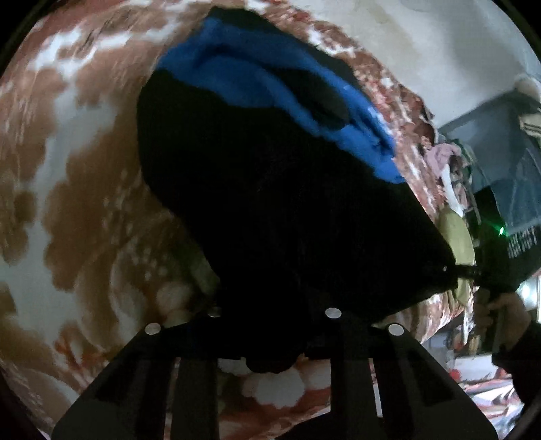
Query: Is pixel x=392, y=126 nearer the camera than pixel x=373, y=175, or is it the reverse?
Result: Pixel x=373, y=175.
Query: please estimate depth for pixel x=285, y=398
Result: Roughly 0.142 meters.
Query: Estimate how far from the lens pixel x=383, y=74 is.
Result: Roughly 0.740 meters.
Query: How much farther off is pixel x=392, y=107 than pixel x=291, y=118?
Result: Roughly 0.507 meters.
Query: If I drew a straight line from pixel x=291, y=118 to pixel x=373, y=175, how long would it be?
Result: Roughly 0.184 meters.
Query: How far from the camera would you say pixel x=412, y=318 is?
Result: Roughly 0.302 meters.
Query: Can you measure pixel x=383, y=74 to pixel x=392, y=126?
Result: Roughly 0.395 meters.
